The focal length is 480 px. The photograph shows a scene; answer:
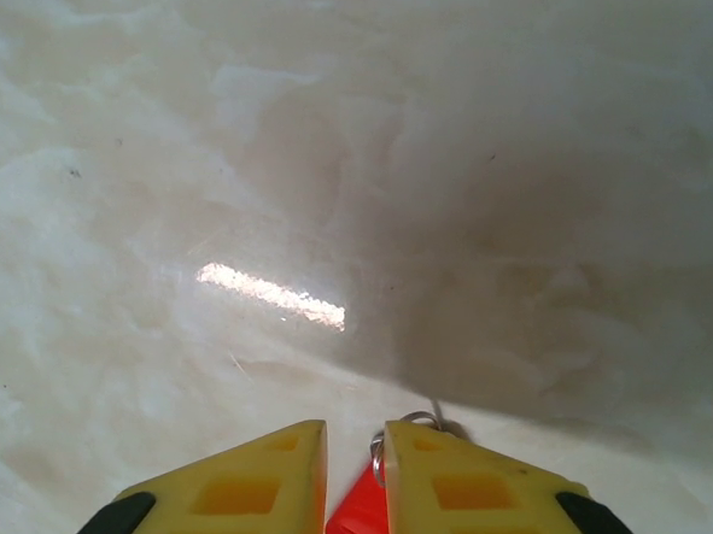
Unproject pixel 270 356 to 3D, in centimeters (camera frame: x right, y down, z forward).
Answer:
(-2.0, 2.1, 11.2)

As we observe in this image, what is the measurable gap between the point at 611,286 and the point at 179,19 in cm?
9.5

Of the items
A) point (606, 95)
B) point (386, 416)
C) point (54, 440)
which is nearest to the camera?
point (606, 95)

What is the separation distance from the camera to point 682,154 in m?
0.074

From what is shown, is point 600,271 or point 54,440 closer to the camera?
point 600,271

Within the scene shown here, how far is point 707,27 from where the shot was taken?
0.068m

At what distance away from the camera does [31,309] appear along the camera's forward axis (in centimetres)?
13.2

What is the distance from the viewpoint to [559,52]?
7.4cm

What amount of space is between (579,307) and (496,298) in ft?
0.049

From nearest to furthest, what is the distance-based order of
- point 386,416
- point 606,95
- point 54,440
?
point 606,95 → point 386,416 → point 54,440

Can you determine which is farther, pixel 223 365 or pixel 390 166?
pixel 223 365

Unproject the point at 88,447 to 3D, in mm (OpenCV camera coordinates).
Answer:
(-84, 57, 147)

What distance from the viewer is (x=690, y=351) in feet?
0.277

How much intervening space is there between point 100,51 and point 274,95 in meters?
0.040

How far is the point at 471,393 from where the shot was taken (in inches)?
3.96

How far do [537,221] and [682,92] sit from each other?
28mm

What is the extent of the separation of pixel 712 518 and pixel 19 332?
0.178 m

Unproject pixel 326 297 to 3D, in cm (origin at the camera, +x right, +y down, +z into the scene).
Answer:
(-0.6, 0.6, 10.2)

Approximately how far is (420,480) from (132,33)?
0.098 metres

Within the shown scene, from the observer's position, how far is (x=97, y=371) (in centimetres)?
13.3

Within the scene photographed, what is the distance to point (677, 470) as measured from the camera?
3.67 inches

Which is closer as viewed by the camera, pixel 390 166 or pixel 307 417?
pixel 390 166

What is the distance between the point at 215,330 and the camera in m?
0.115
